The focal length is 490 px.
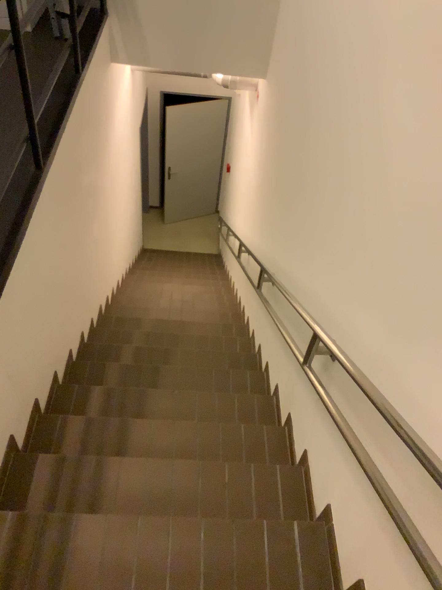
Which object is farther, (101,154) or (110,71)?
(110,71)

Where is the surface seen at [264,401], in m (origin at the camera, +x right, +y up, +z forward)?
(0.24, -0.61, 2.68)

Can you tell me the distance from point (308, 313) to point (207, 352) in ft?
4.15

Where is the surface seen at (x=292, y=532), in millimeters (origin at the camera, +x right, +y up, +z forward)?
(244, -822, 1665)

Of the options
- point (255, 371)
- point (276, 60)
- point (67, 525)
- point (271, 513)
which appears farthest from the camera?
point (276, 60)

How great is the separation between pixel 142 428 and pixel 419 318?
59.7 inches

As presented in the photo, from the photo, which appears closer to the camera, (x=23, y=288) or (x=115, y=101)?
(x=23, y=288)

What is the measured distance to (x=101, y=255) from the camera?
148 inches

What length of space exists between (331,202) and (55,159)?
1.27 m

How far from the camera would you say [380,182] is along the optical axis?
1441mm

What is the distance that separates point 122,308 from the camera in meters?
4.07

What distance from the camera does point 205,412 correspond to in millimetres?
2492

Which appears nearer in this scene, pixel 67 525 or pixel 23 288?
pixel 67 525

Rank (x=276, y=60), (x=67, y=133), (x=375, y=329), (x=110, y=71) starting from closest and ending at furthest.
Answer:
(x=375, y=329) → (x=67, y=133) → (x=276, y=60) → (x=110, y=71)

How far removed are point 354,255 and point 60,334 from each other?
1609mm

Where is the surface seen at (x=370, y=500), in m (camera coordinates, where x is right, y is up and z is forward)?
(0.41, -0.57, 1.34)

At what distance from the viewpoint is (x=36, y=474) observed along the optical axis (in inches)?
74.6

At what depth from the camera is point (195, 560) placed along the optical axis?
1.56 metres

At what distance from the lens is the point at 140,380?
2777 mm

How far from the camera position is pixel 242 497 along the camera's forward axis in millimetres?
1892

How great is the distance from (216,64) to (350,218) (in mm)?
2553

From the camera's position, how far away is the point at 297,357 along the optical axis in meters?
2.21

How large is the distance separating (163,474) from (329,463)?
653 mm
